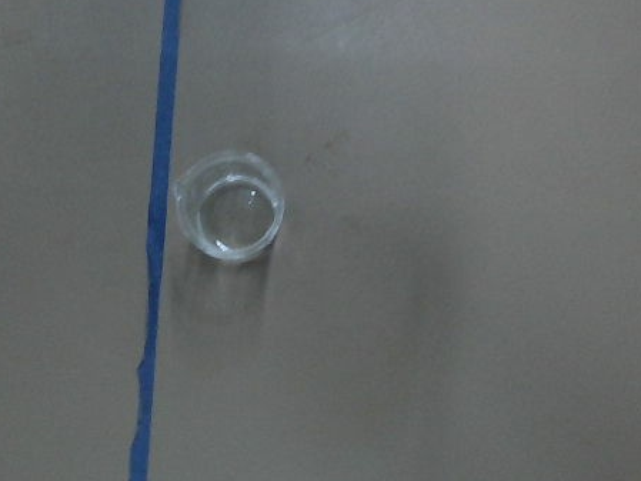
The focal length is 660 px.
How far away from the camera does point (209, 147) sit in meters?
0.366

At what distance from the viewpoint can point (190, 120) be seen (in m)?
0.366

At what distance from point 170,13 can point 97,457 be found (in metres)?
0.249

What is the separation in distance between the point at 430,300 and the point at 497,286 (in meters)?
0.038

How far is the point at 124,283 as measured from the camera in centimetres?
35.8

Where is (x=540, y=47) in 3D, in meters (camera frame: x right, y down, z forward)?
(0.125, -0.110, 0.382)

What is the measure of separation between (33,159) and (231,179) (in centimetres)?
11.1

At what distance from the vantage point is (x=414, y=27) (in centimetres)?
37.8

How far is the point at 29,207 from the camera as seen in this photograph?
358 mm

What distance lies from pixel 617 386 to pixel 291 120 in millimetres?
231

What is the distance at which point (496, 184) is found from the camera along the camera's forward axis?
37.5 centimetres

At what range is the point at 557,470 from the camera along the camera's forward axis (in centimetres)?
36.5

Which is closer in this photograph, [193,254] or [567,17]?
[193,254]

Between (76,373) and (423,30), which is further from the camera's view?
(423,30)

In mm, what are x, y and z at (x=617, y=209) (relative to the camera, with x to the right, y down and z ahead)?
(165, -18, 378)

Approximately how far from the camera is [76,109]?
1.191ft

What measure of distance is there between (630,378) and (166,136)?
28.8cm

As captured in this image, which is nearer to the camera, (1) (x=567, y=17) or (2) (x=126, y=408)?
(2) (x=126, y=408)

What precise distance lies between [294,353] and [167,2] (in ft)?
0.692

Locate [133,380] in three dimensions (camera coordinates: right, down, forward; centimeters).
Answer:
(-10.1, 7.6, 35.4)

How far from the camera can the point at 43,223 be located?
35.8cm
